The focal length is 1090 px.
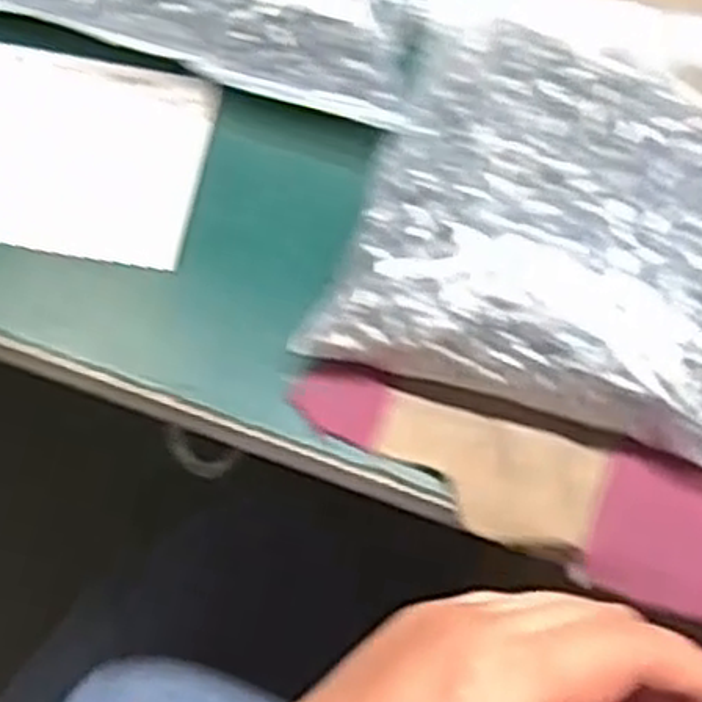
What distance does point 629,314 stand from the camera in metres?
0.36

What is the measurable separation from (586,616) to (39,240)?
22.9 centimetres

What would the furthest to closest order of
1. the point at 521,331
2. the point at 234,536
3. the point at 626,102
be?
the point at 234,536
the point at 626,102
the point at 521,331

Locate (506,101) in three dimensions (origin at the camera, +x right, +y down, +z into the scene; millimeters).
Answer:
(56, -91, 396)

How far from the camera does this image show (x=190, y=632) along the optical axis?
785mm

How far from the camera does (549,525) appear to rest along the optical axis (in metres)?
0.36

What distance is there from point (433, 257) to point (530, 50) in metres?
0.10

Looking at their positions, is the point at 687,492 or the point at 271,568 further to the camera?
the point at 271,568

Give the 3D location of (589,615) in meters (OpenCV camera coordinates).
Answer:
(0.065, 0.071, 0.304)

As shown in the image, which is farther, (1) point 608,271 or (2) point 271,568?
(2) point 271,568

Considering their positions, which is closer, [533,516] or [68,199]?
[533,516]

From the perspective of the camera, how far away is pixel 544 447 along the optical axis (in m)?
0.37

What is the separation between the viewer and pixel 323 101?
406 mm

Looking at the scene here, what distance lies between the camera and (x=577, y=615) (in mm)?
304

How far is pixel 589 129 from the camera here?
0.39 m

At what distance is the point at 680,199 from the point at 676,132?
1.04 inches

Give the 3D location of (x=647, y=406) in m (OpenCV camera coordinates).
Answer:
(0.096, 0.018, 0.361)

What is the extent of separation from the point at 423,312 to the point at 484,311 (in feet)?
0.07

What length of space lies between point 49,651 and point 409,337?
0.53 meters

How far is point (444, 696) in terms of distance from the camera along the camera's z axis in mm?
290

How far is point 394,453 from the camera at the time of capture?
1.209 ft

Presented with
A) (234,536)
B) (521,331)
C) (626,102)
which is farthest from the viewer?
(234,536)

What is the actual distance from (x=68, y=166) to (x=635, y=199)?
0.678 ft
